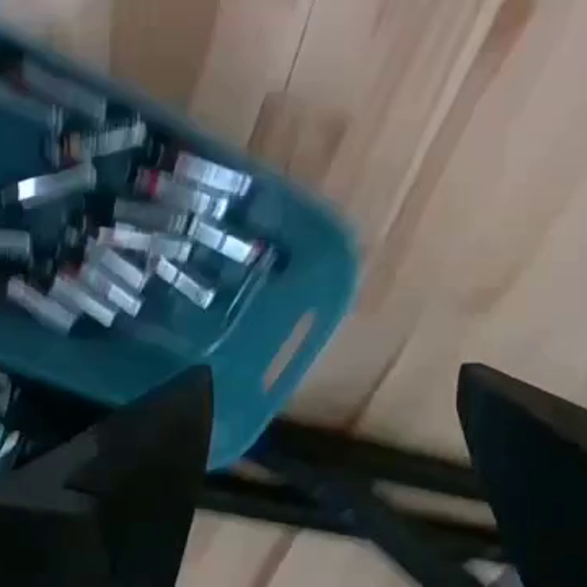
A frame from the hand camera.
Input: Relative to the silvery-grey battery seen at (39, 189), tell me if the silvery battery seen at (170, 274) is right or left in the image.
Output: Right.
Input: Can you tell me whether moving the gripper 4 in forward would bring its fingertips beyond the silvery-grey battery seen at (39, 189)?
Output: No.
